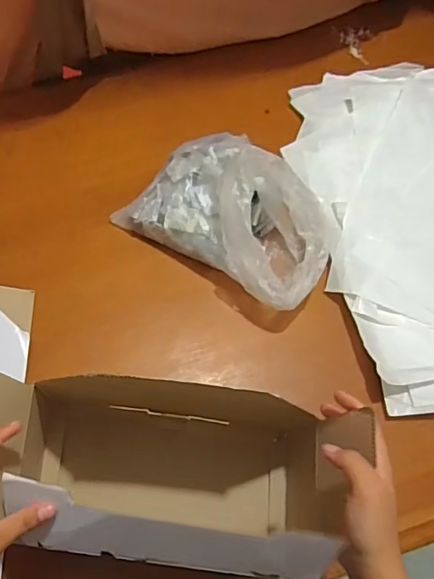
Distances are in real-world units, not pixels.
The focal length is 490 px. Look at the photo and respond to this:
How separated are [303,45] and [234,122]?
7.99 inches

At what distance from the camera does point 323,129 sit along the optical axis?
2.531 ft

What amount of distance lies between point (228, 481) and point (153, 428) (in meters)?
0.105

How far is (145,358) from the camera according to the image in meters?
0.595

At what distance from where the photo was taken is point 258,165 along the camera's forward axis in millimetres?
608

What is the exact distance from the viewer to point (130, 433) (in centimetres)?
54.3

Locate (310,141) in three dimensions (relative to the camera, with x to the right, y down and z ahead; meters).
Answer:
(0.122, -0.197, 0.753)

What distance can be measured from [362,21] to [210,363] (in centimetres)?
65.9

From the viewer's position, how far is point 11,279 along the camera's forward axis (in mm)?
624

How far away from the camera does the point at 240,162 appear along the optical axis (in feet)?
1.972

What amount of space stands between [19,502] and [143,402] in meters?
0.212

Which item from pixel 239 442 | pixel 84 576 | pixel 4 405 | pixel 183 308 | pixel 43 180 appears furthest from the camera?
pixel 43 180

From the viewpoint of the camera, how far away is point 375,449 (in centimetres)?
38.9

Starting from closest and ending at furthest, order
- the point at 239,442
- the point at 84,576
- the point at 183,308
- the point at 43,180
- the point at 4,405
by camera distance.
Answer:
1. the point at 4,405
2. the point at 84,576
3. the point at 239,442
4. the point at 183,308
5. the point at 43,180

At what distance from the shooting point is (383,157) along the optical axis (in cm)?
75.4

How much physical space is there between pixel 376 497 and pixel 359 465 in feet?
0.083

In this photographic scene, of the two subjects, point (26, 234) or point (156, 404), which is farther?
point (26, 234)

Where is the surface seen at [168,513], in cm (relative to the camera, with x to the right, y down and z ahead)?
(-5.5, 25.5, 52.1)

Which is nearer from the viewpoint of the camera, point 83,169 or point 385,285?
point 385,285

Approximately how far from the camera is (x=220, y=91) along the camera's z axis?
841 millimetres

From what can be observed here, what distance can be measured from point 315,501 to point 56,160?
0.575m

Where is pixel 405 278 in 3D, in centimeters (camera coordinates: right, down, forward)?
(23.1, -0.6, 66.6)

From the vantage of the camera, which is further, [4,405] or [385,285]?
[385,285]
